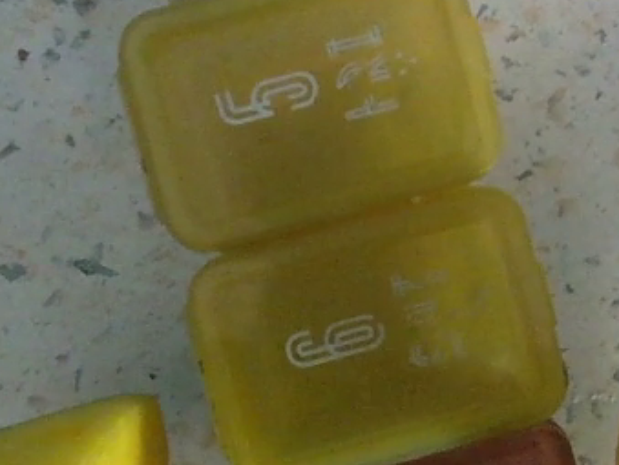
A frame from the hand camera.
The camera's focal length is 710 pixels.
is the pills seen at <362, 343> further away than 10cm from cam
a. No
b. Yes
a. No
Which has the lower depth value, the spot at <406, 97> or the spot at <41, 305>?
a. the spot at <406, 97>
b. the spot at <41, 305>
a. the spot at <406, 97>
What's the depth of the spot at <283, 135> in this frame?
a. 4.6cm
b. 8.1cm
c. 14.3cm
b. 8.1cm
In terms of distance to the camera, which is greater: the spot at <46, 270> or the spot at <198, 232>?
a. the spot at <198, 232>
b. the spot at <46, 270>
b. the spot at <46, 270>
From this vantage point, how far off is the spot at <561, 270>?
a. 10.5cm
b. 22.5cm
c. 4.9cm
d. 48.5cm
a. 10.5cm
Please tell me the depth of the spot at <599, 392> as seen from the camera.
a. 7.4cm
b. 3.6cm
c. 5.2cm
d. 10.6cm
d. 10.6cm
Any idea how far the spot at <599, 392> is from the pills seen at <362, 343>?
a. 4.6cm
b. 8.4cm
a. 4.6cm
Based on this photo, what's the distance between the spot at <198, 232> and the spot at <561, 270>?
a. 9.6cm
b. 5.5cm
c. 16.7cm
b. 5.5cm
